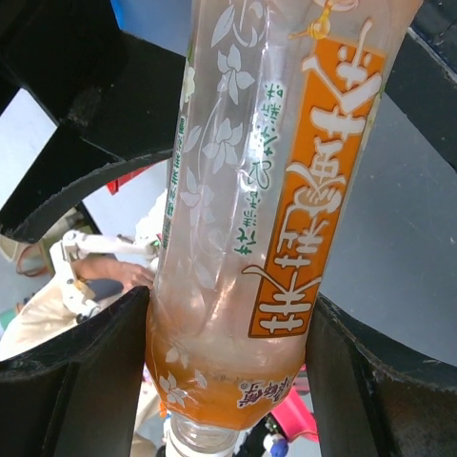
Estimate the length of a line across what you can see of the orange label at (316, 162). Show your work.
Actual size ≈ 7.8 cm
Opposite edges: (267, 337), (351, 43)
Apparent size = sqrt((351 - 267)^2 + (337 - 43)^2) = 306 px
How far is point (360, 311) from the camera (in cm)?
51.4
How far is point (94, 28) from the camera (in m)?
0.138
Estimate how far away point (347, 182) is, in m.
0.097
